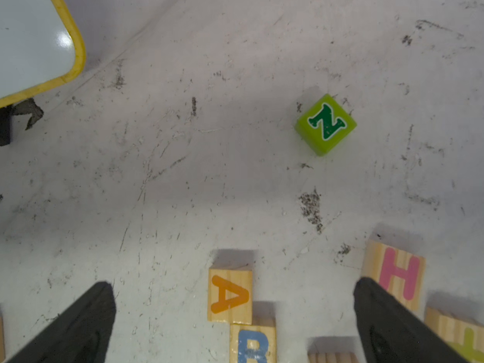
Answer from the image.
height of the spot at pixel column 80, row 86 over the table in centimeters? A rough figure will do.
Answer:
0 centimeters
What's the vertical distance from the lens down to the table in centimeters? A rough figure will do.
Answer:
20 centimeters
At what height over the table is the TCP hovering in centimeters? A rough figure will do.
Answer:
10 centimeters
